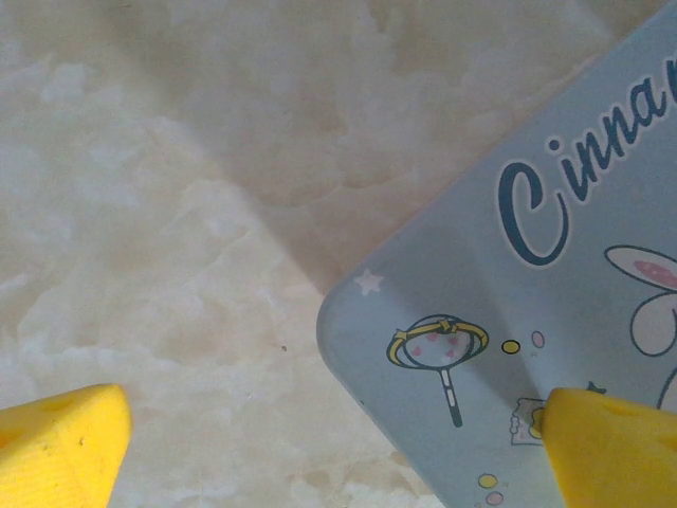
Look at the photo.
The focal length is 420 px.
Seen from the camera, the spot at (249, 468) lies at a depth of 169 mm.
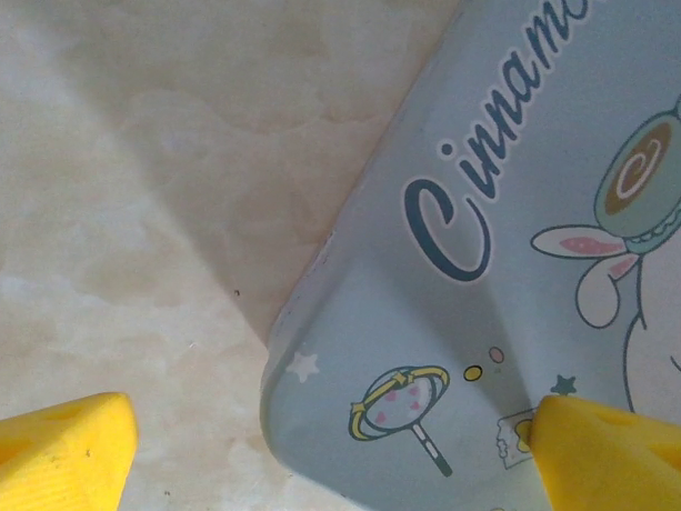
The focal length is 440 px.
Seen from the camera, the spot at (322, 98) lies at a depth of 158 mm.
